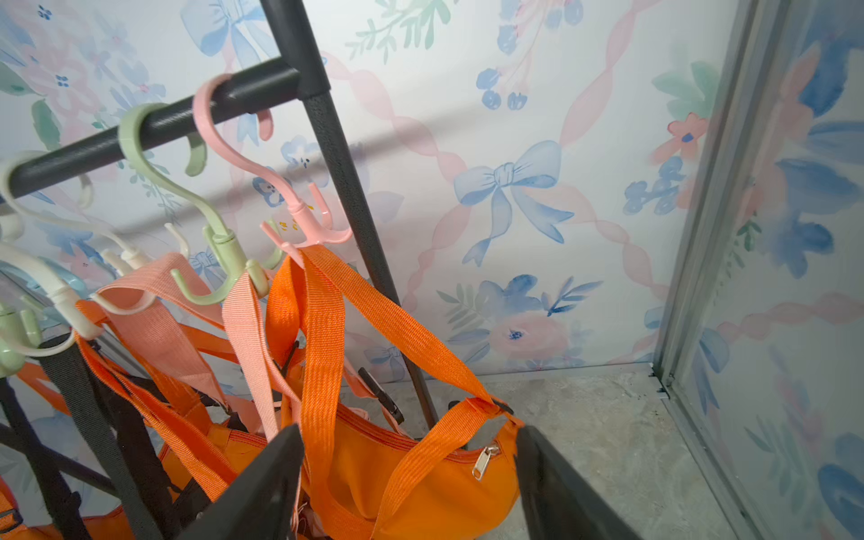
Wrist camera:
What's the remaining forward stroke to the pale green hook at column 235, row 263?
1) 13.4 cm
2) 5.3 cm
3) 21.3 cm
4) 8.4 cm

1

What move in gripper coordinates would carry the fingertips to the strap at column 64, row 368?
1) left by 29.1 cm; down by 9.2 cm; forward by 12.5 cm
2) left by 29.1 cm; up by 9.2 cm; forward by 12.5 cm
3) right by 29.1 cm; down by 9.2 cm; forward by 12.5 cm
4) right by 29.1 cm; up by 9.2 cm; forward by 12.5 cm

1

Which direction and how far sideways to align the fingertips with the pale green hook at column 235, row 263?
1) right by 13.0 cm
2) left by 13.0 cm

2

